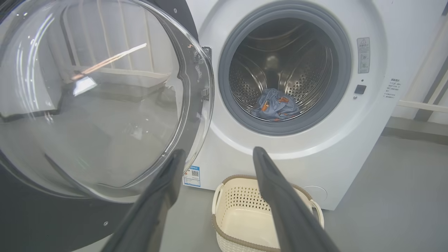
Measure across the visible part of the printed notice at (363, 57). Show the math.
Actual size ≈ 7.8 cm
Edges: (363, 38), (364, 73)
Apparent size = √((364 − 363)² + (73 − 38)²) = 35 px
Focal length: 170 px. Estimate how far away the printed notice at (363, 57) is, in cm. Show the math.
Depth = focal length × actual size ÷ apparent size = 170 × 7.8 ÷ 35 = 37.9 cm
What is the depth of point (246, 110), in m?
0.541
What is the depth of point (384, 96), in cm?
38.5
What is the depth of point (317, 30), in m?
0.371
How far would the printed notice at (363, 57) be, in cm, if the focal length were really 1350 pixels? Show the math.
Depth = focal length × actual size ÷ apparent size = 1350 × 7.8 ÷ 35 = 300.9 cm
